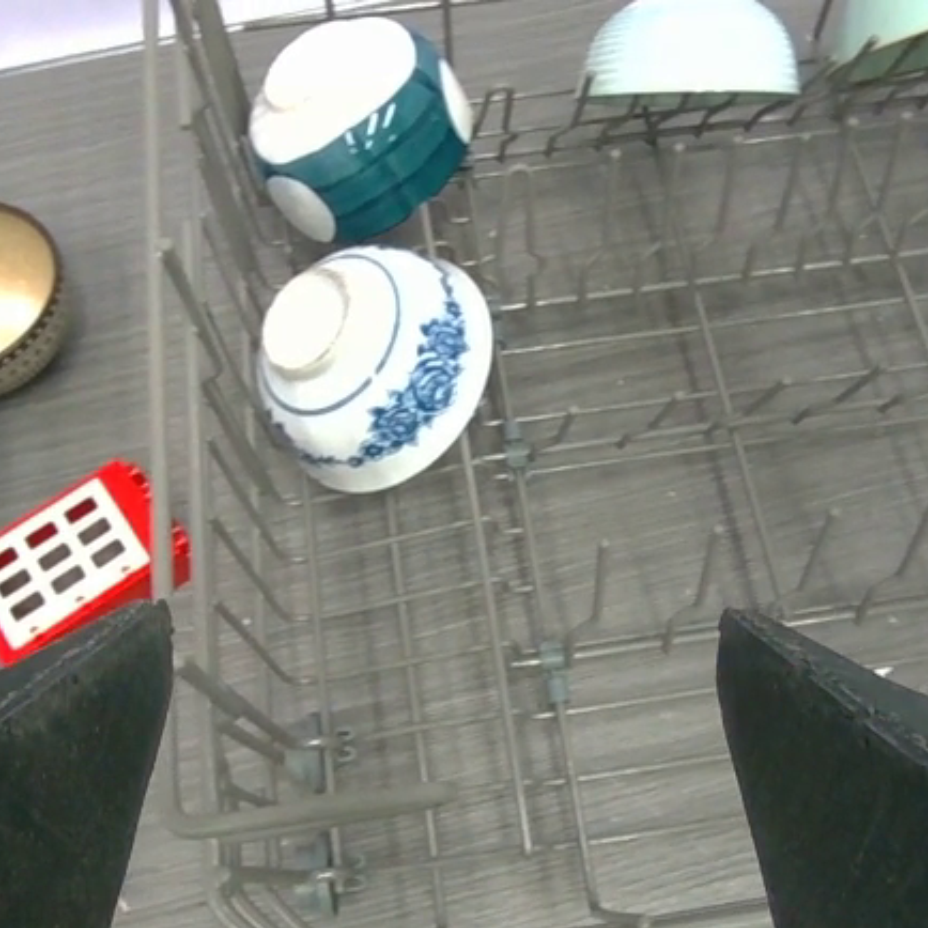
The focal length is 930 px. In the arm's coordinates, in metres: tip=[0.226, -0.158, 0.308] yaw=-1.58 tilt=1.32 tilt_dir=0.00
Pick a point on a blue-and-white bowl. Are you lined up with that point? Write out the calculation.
Blue-and-white bowl: at (370, 368)
Spot straight below the gripper: (457, 841)
Gap right in the picture ≈ -0.035 m
Gap up in the picture ≈ 0.172 m
Picture right, in the arm's axes = (cos(yaw), sin(yaw)) = (cos(-1.58), sin(-1.58)) = (-0.009, -1.000)
Picture up, in the arm's axes = (-sin(yaw), cos(yaw)) = (1.000, -0.009)
Move = gap right · picture right + gap up · picture up = -0.035 · (-0.009, -1.000) + 0.172 · (1.000, -0.009) = (0.172, 0.033) m
Goal = tip + move = (0.226, -0.158) + (0.172, 0.033) = (0.398, -0.125) m
Distance to move = √(0.172² + 0.033²) = 0.175 m
Lined up (within 0.02 m)? 0.175 ≥ 0.02, so no
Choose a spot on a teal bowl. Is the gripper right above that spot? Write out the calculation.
Teal bowl: at (360, 125)
Spot straight below the gripper: (457, 841)
Gap right in the picture ≈ -0.044 m
Gap up in the picture ≈ 0.300 m
Picture right, in the arm's axes = (cos(yaw), sin(yaw)) = (cos(-1.58), sin(-1.58)) = (-0.009, -1.000)
Picture up, in the arm's axes = (-sin(yaw), cos(yaw)) = (1.000, -0.009)
Move = gap right · picture right + gap up · picture up = -0.044 · (-0.009, -1.000) + 0.300 · (1.000, -0.009) = (0.300, 0.041) m
Goal = tip + move = (0.226, -0.158) + (0.300, 0.041) = (0.526, -0.117) m
Distance to move = √(0.300² + 0.041²) = 0.303 m
Lined up (within 0.02 m)? 0.303 ≥ 0.02, so no
